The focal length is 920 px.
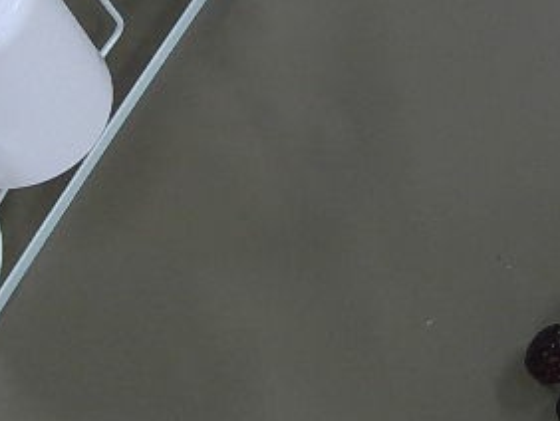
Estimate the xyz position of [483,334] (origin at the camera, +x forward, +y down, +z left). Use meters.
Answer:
(0.427, 0.057, -0.093)

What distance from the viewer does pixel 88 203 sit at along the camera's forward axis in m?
0.441

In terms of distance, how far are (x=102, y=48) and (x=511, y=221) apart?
213mm

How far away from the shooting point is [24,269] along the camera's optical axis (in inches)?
17.17

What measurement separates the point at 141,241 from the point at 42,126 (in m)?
0.118

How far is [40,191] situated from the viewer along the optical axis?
1.449ft

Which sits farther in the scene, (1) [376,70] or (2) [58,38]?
(1) [376,70]

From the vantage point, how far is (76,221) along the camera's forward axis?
0.440m

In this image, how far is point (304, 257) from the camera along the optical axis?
1.427ft

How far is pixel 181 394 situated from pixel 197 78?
0.149 meters

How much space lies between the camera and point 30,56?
305 mm

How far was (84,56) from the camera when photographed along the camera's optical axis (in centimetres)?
34.0

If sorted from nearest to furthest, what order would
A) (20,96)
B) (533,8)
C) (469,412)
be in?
1. (20,96)
2. (469,412)
3. (533,8)

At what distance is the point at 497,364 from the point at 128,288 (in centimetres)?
17.3

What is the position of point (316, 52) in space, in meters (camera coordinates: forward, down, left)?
(0.450, -0.078, -0.018)

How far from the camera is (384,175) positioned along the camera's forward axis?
0.440 m

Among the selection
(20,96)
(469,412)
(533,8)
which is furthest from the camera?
(533,8)

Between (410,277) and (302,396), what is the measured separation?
0.073 m

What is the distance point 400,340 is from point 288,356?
0.051 m

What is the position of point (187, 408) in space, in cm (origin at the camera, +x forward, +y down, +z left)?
(42.6, 8.9, 4.2)

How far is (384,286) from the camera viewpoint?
0.432m

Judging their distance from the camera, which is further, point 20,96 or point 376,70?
point 376,70

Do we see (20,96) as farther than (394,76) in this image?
No
